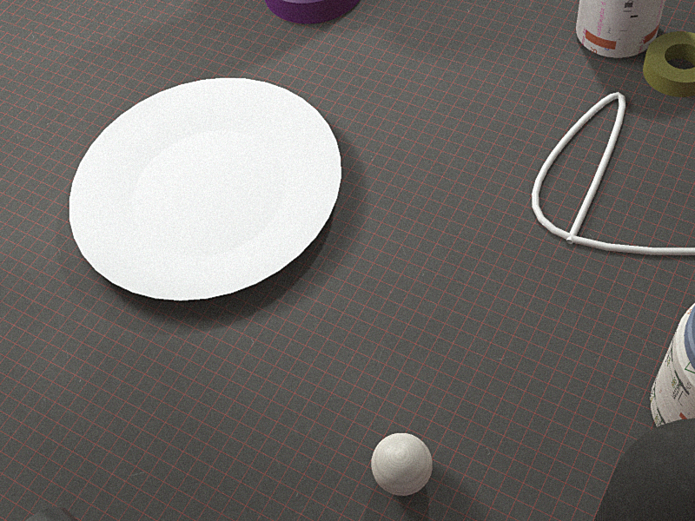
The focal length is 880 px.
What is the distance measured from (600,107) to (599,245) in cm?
14.9

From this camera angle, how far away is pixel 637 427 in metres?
0.633

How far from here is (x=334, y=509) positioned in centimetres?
62.6

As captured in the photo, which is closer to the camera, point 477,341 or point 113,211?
point 477,341

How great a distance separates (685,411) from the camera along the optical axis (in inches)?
22.40

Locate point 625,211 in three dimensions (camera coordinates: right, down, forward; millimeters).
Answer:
(232, -41, 732)

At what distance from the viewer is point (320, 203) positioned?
75.2 cm

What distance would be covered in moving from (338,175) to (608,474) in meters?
0.328

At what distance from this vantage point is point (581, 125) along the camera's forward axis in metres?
0.780

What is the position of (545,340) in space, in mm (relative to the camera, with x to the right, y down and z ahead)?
(153, 62, 677)

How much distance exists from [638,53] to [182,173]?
1.429ft

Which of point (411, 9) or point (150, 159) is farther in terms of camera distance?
point (411, 9)

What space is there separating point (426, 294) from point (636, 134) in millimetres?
244

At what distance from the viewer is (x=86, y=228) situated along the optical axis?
2.513 ft

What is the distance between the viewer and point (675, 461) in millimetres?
349

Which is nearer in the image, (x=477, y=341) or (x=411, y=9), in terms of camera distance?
(x=477, y=341)

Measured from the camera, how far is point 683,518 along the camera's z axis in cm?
33.8
